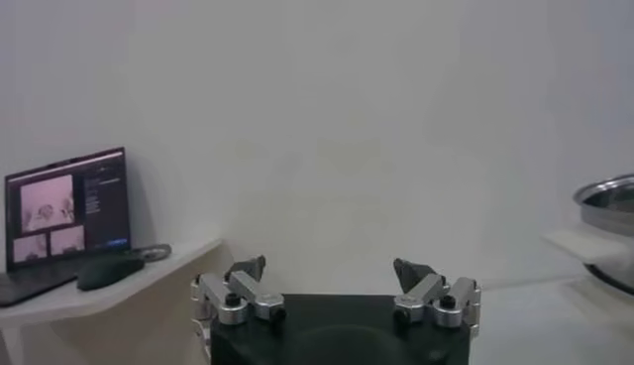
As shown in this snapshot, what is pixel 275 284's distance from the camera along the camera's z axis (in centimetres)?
75.6

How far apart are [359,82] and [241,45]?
11.00 inches

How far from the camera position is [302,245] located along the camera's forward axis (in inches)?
28.94

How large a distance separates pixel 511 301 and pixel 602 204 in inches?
11.40

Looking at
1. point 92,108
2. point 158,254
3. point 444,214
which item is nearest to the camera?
point 158,254

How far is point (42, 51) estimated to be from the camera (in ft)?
2.73

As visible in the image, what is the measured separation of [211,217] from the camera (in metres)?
0.77

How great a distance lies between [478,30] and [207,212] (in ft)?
2.30

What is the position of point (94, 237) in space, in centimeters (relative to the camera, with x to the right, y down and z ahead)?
(-53.1, 12.7, 76.5)

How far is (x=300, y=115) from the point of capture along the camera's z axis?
0.71 m

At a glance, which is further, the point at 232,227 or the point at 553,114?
the point at 232,227

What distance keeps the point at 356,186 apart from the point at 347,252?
0.14m

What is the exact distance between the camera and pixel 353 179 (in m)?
0.70

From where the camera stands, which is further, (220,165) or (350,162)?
(220,165)

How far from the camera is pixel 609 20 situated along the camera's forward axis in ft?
1.92

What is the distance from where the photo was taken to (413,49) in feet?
2.15

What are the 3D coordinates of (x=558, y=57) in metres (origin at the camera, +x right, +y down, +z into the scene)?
(0.451, -0.238, 0.607)
